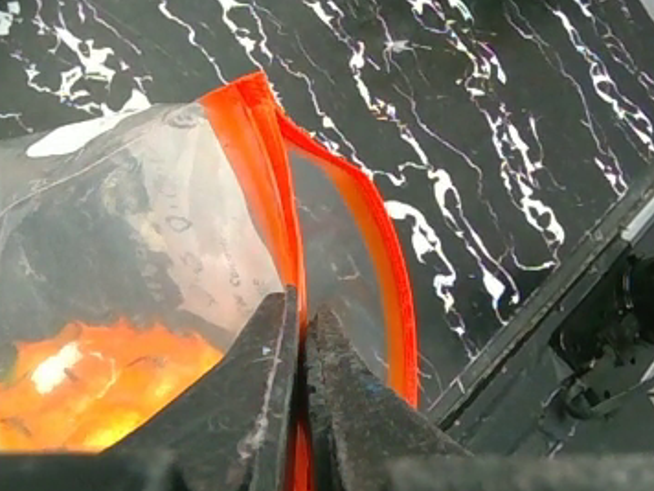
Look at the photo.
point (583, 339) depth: 22.0 inches.
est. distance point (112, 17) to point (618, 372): 16.1 inches.
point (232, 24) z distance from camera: 19.0 inches.
